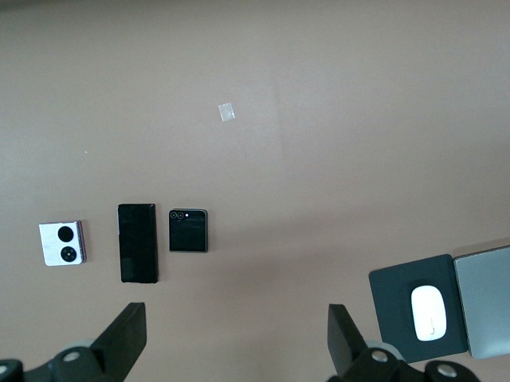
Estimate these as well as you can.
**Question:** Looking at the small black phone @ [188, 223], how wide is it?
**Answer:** about 7.5 cm

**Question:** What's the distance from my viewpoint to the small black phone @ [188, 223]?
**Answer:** about 59.4 cm

